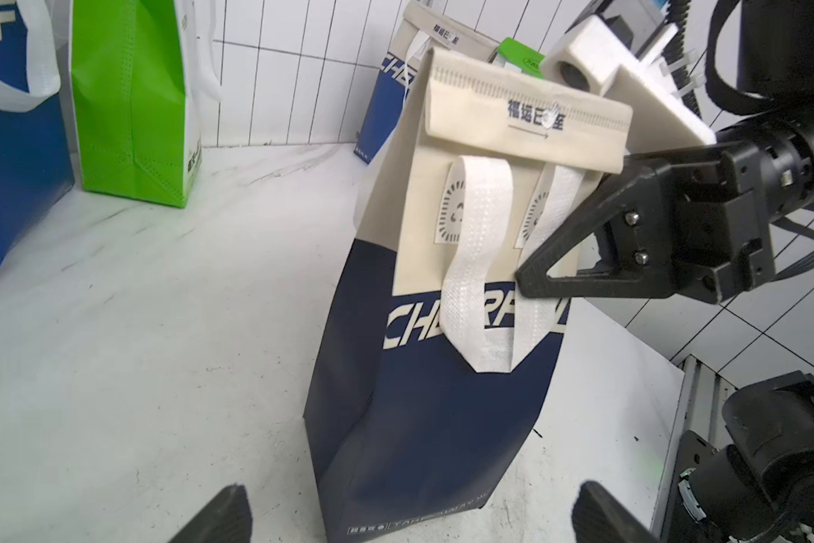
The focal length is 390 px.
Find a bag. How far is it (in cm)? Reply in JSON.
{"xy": [440, 349], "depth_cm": 19.0}
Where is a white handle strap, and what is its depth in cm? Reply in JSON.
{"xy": [494, 349], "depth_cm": 20.3}
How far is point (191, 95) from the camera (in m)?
0.403
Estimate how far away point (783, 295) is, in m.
0.538
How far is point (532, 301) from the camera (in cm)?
20.1
